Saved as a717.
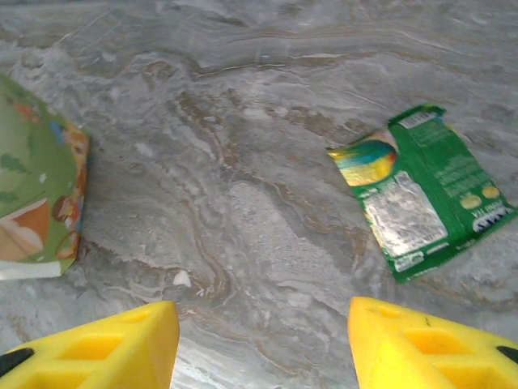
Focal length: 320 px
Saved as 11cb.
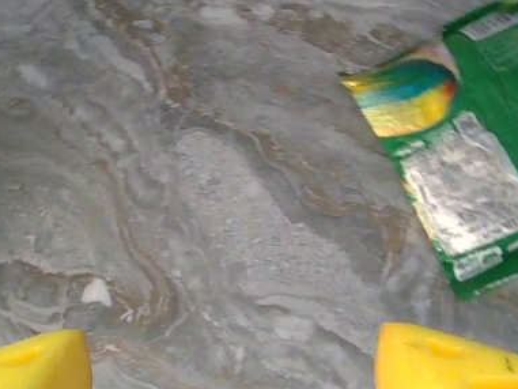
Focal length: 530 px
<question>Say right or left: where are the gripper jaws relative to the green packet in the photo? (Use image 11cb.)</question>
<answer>left</answer>
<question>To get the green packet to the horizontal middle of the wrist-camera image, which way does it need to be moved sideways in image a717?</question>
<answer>left</answer>
